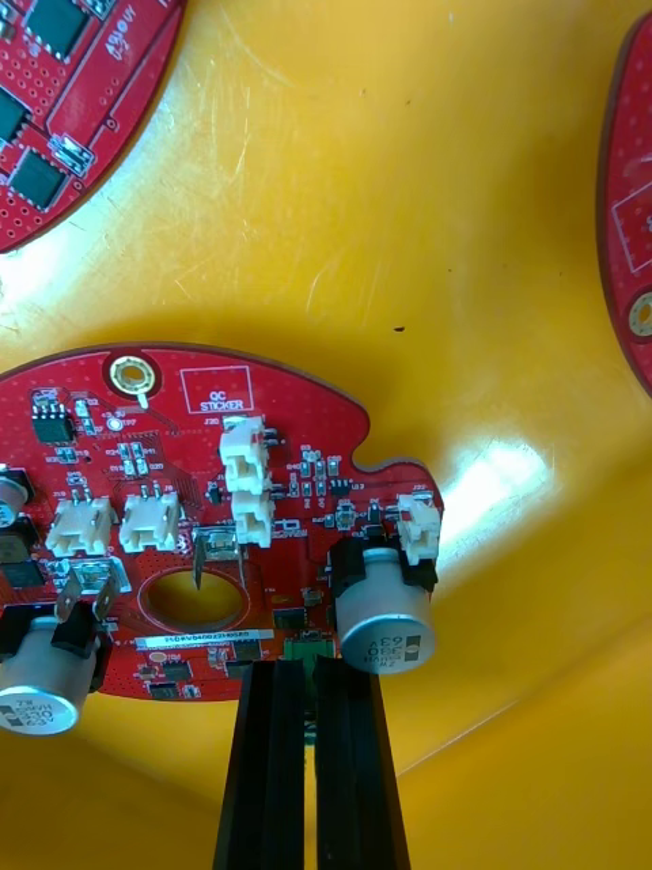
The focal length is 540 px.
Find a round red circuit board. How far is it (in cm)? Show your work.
Position in the image: (625, 161)
Opposite edges: (624, 45), (624, 351)
Apparent size = 351 - 45 = 306 px
Actual size ~ 3.7 cm
Depth = focal length * actual size / apparent size = 540 * 3.7 / 306 = 6.5 cm
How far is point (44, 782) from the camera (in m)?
0.119
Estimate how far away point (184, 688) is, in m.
0.114
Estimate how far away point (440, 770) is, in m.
0.134
